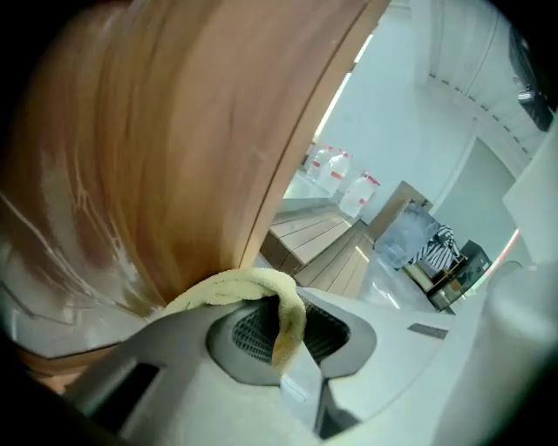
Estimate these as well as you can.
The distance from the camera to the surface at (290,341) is 8cm.
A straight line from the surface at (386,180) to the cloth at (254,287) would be 243cm long.
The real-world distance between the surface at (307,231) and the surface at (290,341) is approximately 74cm.
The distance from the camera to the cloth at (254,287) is 8cm.
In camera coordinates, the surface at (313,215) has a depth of 103cm.
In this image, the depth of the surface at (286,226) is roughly 76cm.
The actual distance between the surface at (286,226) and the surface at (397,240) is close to 156cm.
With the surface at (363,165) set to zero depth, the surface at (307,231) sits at -108cm.
